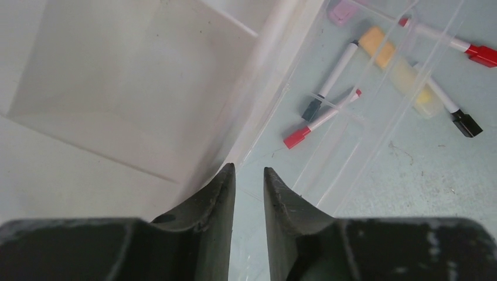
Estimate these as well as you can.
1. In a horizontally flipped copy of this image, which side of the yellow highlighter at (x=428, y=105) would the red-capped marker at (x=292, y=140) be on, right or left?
Right.
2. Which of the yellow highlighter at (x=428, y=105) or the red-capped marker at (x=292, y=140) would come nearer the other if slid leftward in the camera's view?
The yellow highlighter.
